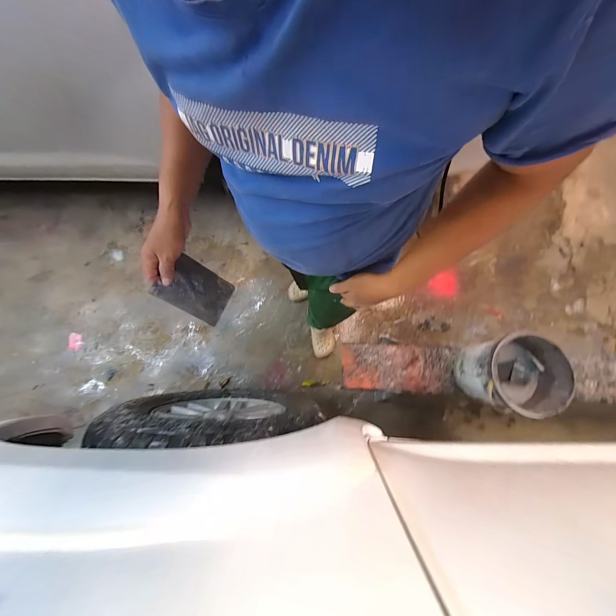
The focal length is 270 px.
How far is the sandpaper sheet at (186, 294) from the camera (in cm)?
53.6
